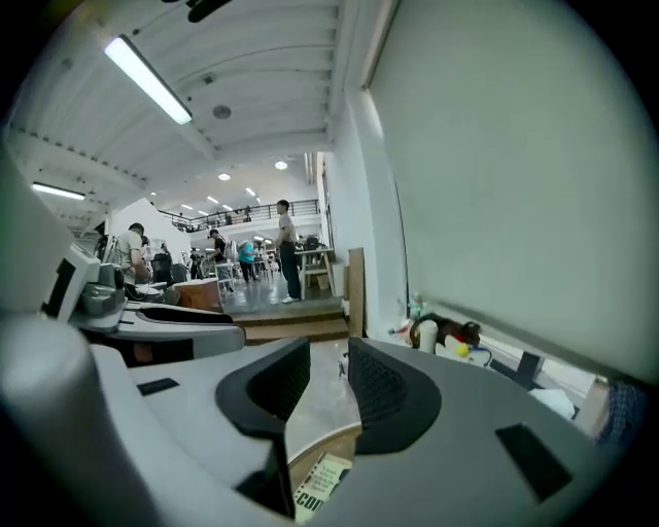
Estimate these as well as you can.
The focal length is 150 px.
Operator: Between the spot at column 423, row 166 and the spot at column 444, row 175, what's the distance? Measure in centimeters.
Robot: 18.6 cm
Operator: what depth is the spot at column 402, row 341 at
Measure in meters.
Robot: 0.870 m
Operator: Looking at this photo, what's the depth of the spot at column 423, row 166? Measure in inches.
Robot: 29.7 in
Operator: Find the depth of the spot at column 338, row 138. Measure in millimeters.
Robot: 1808 mm
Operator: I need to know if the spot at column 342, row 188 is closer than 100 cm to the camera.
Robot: No
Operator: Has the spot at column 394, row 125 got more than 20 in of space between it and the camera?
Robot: Yes
